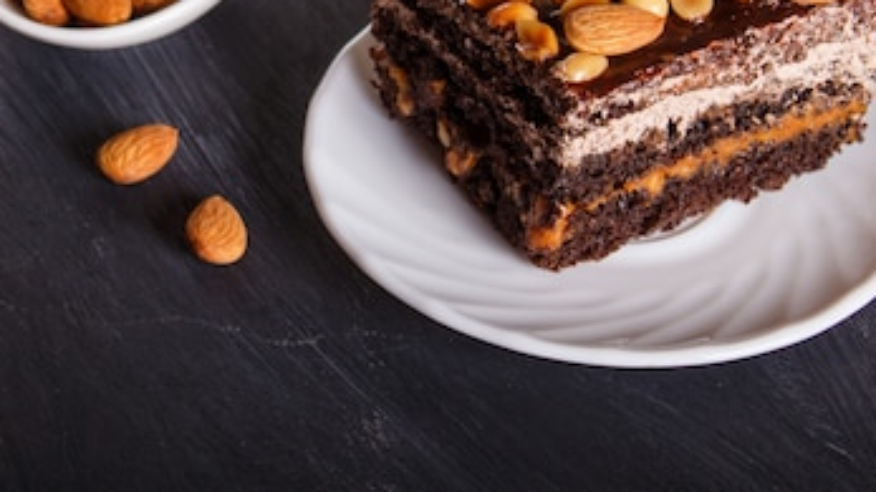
> I'd like to know the width of the almond at pixel 612,29. Use meters. Leave out the unit.
0.012
> What would a ruler say the almond at pixel 612,29 is, lengthwise (meters)? Leave out the unit.
0.022
> Estimate depth: the almond at pixel 612,29. Use meters. Leave out the unit.
0.665
